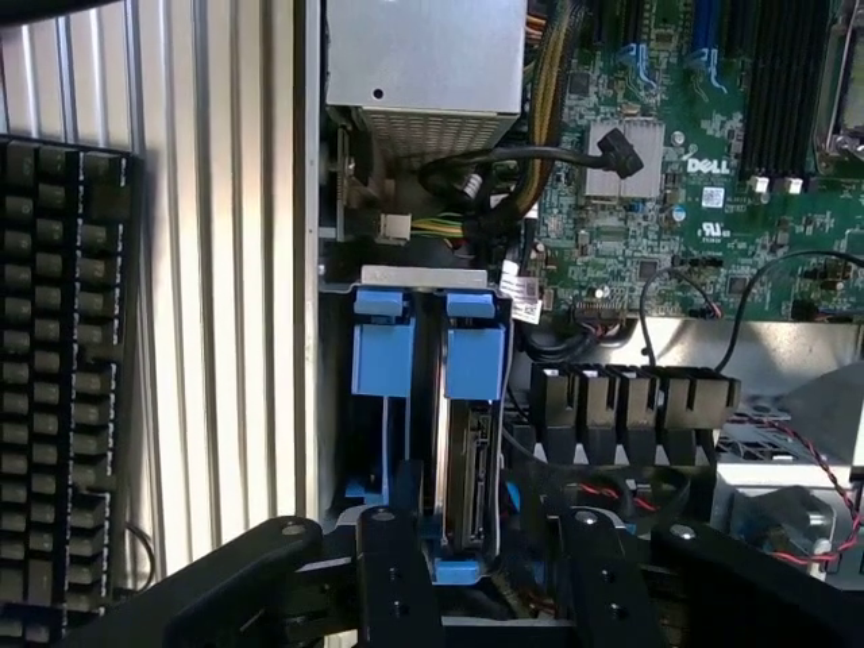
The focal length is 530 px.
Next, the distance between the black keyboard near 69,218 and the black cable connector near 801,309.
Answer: 17.5 inches
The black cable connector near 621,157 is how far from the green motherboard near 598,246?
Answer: 3.2 inches
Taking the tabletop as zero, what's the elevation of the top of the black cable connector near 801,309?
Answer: 1.1 inches
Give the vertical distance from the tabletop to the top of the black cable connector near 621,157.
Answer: 3.5 inches
